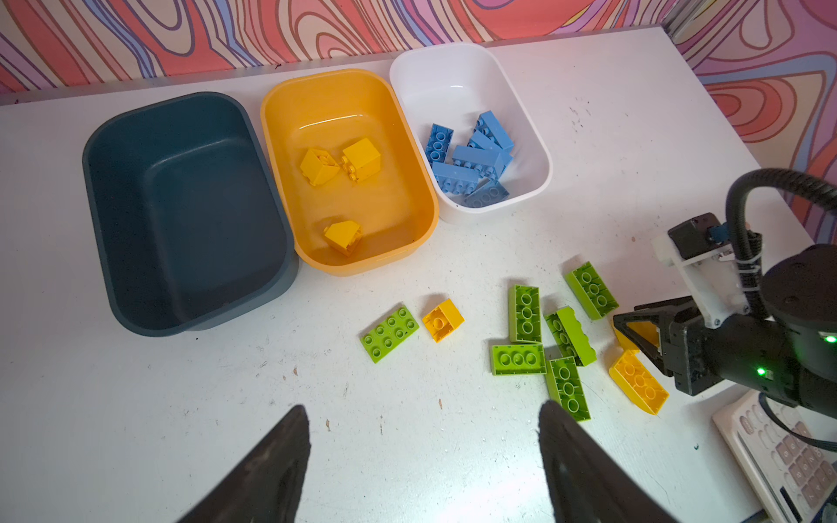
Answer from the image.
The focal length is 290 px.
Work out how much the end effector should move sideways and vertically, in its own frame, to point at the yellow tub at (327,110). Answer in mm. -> To line the gripper up with the yellow tub at (327,110) in its own frame, it should move 126 mm to the left and 75 mm up.
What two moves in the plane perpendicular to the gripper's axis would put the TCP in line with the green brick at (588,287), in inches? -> You'd move 8.7 in to the right and 4.5 in down.
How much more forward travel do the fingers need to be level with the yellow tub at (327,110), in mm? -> 394 mm along the approach axis.
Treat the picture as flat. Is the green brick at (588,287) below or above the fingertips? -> The green brick at (588,287) appears above the fingertips in the picture.
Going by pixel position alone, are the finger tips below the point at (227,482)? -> No.
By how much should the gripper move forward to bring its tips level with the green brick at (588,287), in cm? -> It's 25.6 cm.
